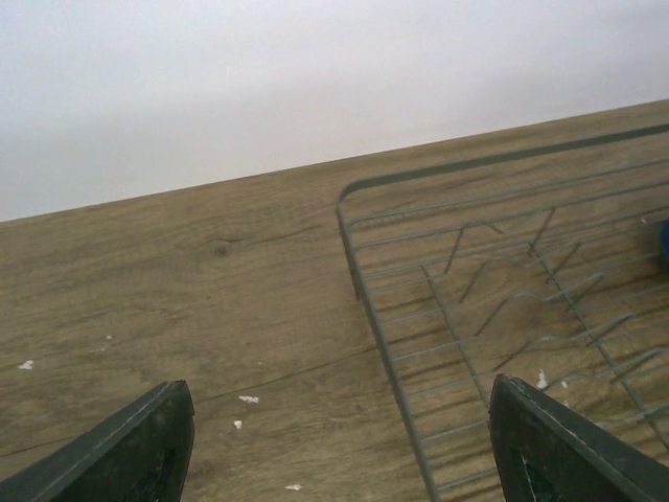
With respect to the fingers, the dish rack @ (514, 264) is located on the right.
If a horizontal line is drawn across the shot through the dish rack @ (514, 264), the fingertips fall below it.
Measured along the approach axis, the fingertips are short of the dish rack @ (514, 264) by 28 cm.
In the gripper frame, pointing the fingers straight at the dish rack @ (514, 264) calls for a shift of 17 cm right and 10 cm down.
